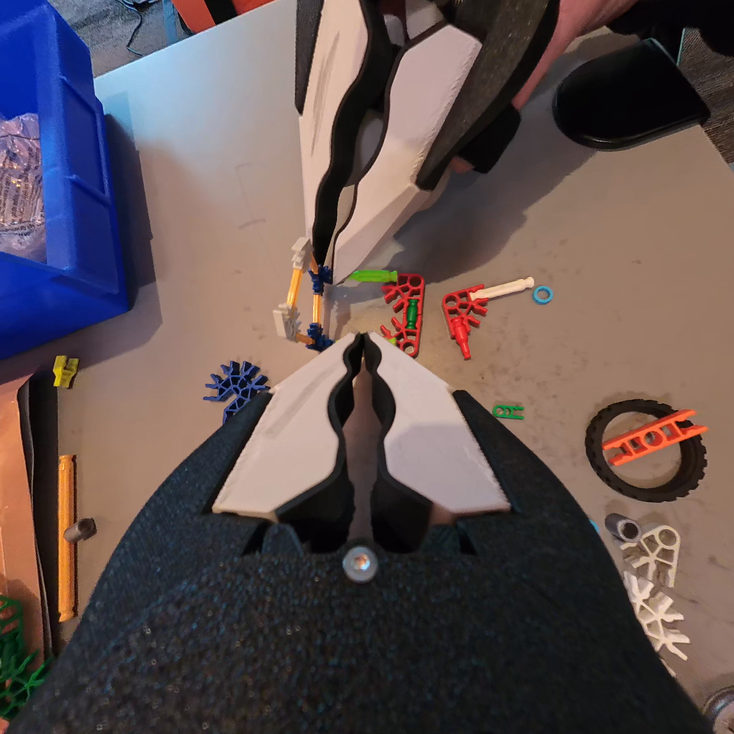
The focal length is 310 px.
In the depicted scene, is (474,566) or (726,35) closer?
(474,566)

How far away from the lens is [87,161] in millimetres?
183

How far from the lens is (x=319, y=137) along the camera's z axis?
0.130 metres

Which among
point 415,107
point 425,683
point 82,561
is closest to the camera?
point 425,683

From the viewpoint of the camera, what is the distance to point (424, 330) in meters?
0.171

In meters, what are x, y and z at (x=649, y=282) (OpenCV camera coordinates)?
(0.145, -0.043, 0.157)

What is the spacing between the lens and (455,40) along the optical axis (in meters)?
0.095

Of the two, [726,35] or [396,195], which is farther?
[726,35]

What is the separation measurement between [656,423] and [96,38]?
240.4 centimetres

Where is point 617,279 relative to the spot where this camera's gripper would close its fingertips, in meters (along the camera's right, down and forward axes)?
(0.130, -0.030, 0.009)

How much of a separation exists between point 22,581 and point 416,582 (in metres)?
0.234

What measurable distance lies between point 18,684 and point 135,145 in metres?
0.332

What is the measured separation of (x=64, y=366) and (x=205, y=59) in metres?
0.253

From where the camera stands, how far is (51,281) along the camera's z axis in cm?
15.3

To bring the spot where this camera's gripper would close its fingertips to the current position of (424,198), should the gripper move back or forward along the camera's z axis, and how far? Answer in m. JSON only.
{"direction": "back", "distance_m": 0.026}

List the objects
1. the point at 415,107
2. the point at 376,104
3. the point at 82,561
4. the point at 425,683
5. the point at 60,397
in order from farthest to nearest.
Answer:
the point at 60,397, the point at 82,561, the point at 376,104, the point at 415,107, the point at 425,683

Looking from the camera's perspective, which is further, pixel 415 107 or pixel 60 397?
pixel 60 397

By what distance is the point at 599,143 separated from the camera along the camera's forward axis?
17.3cm

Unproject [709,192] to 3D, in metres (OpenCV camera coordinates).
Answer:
(0.180, -0.092, 0.162)

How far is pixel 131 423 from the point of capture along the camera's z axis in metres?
0.186

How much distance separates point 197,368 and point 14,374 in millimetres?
135

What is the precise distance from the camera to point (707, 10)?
144 mm

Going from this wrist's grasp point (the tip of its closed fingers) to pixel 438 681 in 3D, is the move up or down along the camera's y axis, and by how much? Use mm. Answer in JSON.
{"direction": "down", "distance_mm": 56}

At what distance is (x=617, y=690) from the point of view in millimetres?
39

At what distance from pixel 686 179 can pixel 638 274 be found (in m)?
0.061

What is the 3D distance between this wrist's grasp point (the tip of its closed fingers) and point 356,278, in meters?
0.037

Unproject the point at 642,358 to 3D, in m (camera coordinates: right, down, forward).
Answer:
(0.135, -0.004, 0.151)
